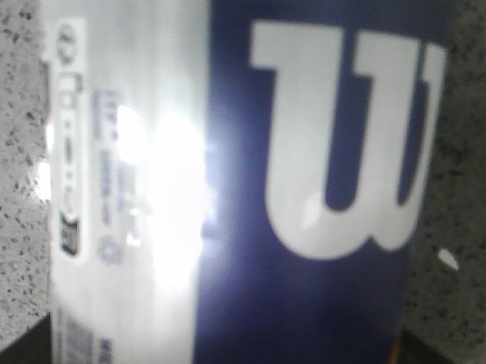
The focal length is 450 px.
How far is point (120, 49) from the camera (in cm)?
6.1
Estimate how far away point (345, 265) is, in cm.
7.1
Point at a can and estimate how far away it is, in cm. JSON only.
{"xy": [240, 144], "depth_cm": 6.1}
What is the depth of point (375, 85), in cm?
6.4
